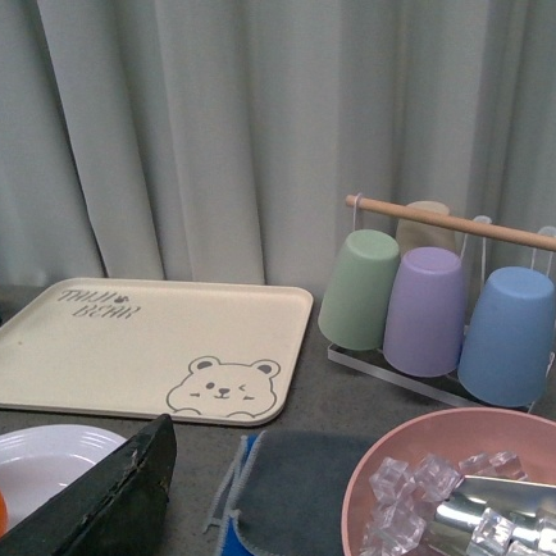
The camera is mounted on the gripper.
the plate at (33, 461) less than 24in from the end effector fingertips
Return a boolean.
True
